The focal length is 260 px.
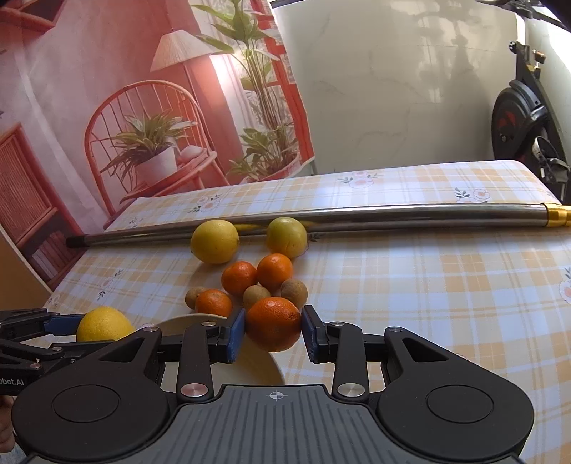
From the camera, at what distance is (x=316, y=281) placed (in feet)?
0.874

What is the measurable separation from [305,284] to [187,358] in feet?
0.674

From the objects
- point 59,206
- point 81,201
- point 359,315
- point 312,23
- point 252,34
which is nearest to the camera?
point 359,315

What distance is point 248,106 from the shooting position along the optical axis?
2.971 ft

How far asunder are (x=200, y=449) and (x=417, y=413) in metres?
0.046

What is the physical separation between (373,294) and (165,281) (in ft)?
0.856

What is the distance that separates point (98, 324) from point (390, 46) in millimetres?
1384

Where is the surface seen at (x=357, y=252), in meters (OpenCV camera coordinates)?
(0.090, 0.003, 0.279)

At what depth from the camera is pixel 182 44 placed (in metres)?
0.645

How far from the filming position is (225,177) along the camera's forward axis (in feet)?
3.126

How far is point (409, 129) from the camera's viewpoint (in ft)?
3.638

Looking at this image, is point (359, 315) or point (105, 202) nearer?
point (359, 315)

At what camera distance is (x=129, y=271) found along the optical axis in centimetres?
38.8

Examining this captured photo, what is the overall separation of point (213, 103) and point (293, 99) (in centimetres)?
39.5

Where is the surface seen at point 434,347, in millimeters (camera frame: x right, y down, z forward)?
(53, 32, 71)

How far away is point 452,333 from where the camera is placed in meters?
0.174

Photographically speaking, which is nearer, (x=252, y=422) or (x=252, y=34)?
(x=252, y=422)

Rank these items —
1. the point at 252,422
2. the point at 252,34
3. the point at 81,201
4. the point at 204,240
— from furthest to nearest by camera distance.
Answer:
the point at 252,34 > the point at 81,201 > the point at 204,240 > the point at 252,422

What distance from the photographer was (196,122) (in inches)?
31.42

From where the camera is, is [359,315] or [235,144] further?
[235,144]

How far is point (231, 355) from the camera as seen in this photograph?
91 mm

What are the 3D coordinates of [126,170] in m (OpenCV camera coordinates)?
(-0.443, -0.241, 0.698)

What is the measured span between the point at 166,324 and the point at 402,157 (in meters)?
1.372
